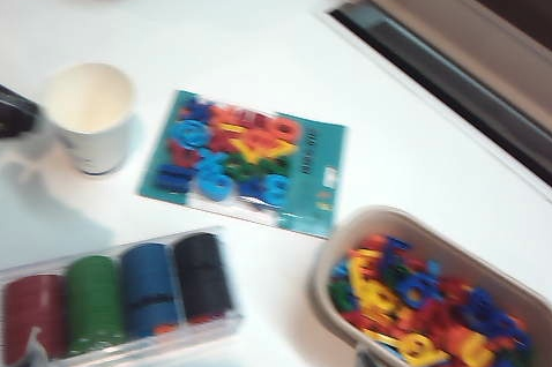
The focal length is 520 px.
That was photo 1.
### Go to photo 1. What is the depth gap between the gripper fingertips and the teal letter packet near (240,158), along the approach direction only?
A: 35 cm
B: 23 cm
A

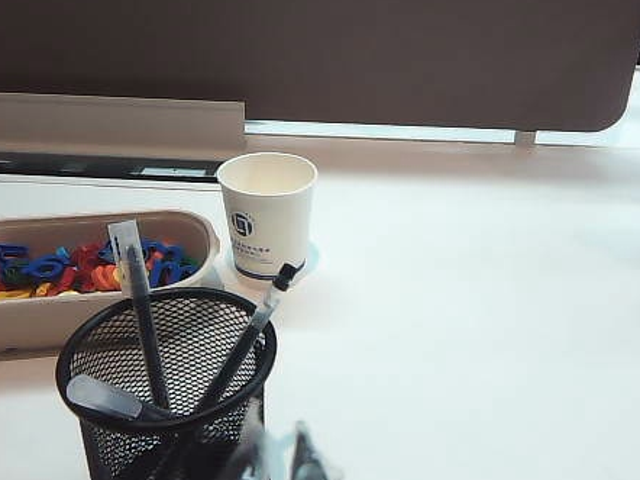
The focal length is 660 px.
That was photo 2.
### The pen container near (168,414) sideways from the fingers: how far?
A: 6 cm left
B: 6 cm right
A

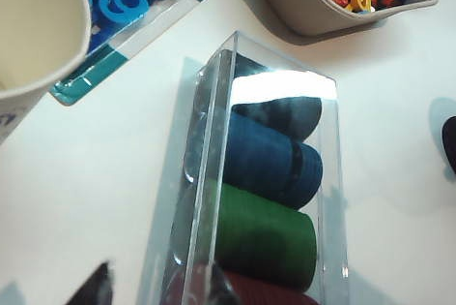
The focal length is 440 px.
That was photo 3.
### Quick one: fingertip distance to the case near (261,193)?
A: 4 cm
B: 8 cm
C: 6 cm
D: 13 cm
D

